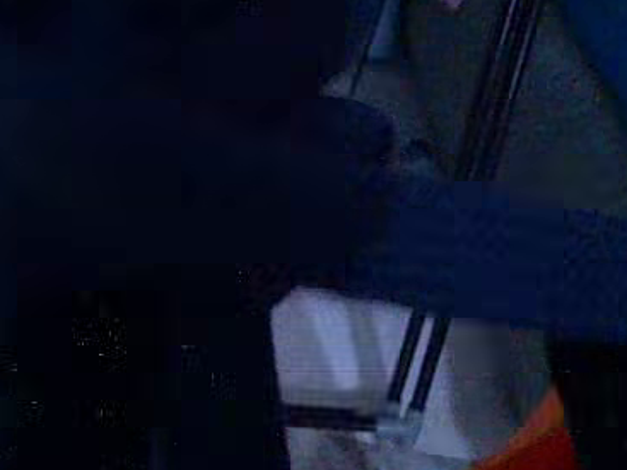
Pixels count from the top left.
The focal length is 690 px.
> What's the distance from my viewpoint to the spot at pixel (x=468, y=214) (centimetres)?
6.3 centimetres
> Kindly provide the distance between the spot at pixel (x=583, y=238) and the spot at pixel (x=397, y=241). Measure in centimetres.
1.7 centimetres
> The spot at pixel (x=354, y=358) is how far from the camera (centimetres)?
82.8 centimetres
